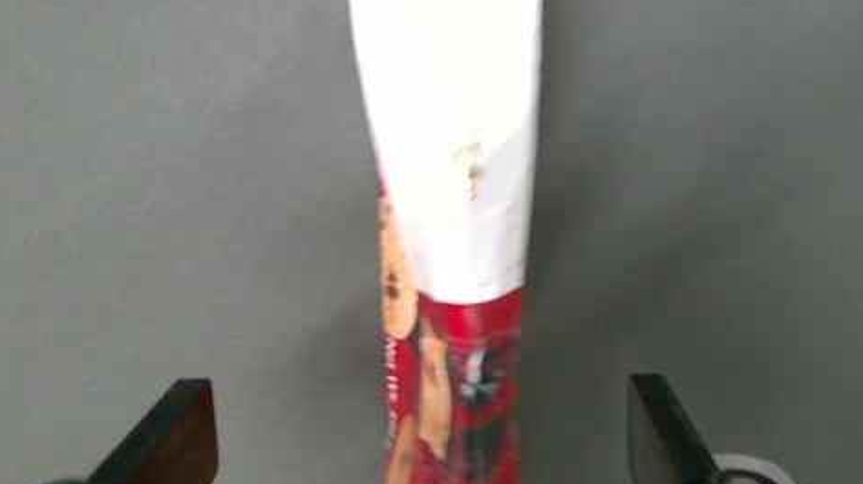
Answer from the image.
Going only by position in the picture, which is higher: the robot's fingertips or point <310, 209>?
point <310, 209>
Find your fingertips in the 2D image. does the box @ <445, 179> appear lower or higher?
higher
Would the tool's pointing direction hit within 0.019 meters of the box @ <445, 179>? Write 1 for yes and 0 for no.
0
